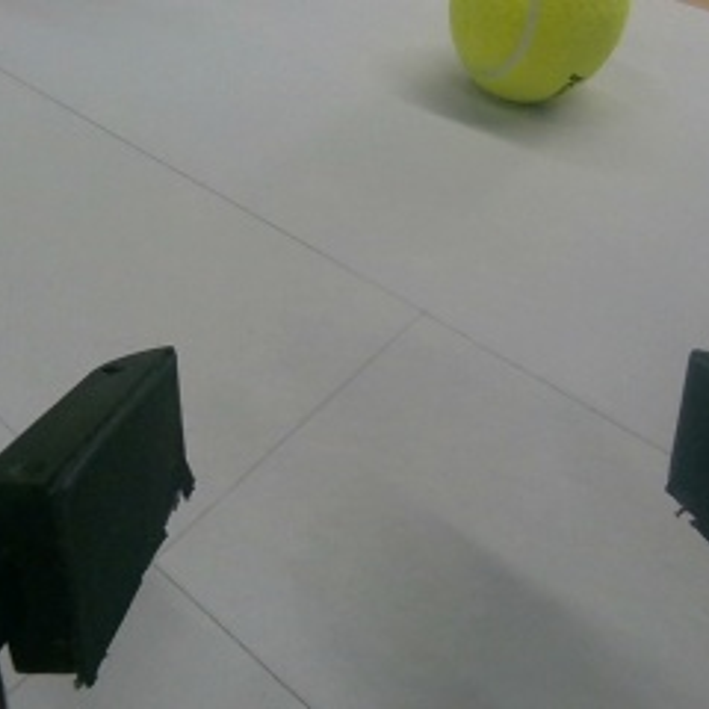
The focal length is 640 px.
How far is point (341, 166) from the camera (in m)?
0.220
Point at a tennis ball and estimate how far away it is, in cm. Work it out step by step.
Position in the image: (536, 45)
Opposite edges: (459, 51), (610, 51)
Span in pixels = 610 - 459 = 151 px
Physical span ≈ 5.4 cm
Distance from the camera = focal length * physical span / span in pixels = 640 * 5.4 / 151 = 22.9 cm
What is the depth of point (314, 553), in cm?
12.7
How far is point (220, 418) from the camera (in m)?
0.147
